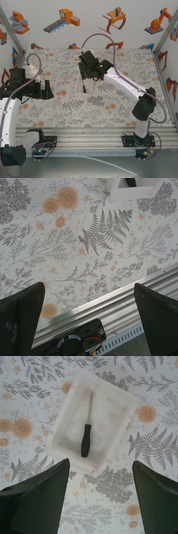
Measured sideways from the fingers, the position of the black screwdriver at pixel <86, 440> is 3 cm left.
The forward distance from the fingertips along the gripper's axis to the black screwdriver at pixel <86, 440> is 13 cm.
